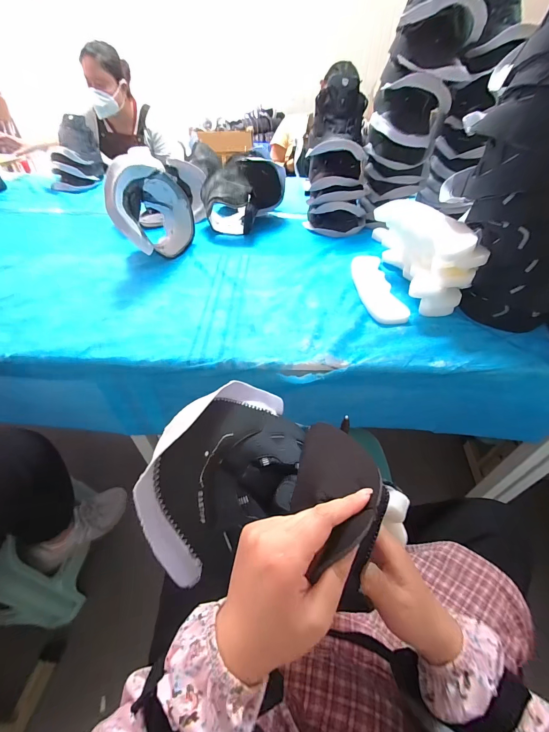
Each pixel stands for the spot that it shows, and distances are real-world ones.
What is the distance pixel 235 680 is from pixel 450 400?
1.953 feet

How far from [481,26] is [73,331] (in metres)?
1.046

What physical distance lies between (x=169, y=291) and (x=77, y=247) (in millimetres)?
380

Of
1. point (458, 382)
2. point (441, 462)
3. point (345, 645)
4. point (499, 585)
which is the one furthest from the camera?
point (441, 462)

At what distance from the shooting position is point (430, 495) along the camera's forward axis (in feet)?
5.012

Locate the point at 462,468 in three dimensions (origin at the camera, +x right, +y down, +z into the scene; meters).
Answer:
(0.854, 0.466, 1.400)

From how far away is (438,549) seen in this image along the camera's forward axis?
1.604ft

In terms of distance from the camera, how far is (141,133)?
58.90 inches

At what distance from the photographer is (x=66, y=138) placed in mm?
1173

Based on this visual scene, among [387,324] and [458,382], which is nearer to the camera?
[458,382]

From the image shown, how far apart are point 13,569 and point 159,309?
701 mm

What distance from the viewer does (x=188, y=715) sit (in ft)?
0.625

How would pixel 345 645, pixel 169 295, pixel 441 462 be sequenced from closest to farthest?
pixel 345 645 < pixel 169 295 < pixel 441 462

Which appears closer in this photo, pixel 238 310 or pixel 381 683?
pixel 381 683

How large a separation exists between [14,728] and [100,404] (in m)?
0.767

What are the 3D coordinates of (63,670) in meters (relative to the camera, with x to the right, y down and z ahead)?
(-0.551, 0.794, 0.803)

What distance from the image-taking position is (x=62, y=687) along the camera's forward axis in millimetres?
792

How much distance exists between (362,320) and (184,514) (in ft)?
1.611

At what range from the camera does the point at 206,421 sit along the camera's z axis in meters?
0.299

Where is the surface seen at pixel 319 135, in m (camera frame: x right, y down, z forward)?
(0.125, -0.636, 0.850)

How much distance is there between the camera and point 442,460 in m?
1.475

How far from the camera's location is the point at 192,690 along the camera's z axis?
0.651 feet

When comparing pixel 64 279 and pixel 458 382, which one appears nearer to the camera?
pixel 458 382
